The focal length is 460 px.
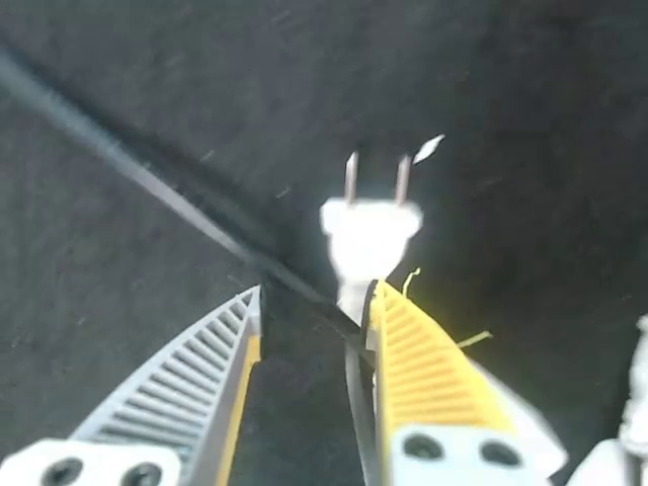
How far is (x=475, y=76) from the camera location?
12.4 cm

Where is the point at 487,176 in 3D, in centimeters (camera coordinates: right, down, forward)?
(5.0, -1.7, 13.3)

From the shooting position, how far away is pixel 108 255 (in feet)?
0.47

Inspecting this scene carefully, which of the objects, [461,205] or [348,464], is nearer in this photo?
[461,205]

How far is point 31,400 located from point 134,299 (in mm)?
57

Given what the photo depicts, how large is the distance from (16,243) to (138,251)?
37 millimetres

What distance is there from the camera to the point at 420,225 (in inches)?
5.47

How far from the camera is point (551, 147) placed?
13.0 cm

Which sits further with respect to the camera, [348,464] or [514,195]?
[348,464]

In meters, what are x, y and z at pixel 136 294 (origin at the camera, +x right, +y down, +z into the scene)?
(-0.056, 0.018, 0.146)

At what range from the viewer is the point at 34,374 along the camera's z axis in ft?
0.52

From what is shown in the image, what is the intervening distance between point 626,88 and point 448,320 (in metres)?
0.08

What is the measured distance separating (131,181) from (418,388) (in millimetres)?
97

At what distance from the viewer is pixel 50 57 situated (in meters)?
0.13

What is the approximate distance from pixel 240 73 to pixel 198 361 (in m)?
0.08

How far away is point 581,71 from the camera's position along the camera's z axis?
0.12 m

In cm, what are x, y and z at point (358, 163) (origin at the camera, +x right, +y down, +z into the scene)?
(1.3, -2.1, 13.4)

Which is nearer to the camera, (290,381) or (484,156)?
(484,156)

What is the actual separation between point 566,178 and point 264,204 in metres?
0.09

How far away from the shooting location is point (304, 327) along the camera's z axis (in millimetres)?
147

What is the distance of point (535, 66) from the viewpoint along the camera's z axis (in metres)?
0.12
